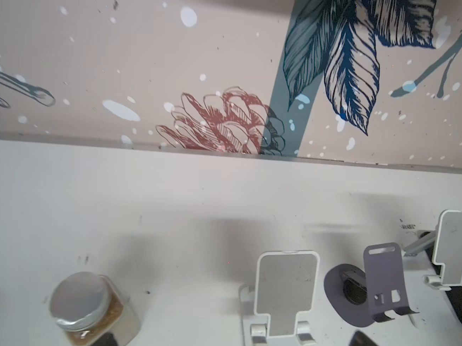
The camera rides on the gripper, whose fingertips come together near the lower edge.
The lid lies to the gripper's left.
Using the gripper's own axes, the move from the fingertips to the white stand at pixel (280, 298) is 2.1 in right, 4.1 in down and 4.7 in forward.
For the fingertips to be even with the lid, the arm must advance 3.3 in.
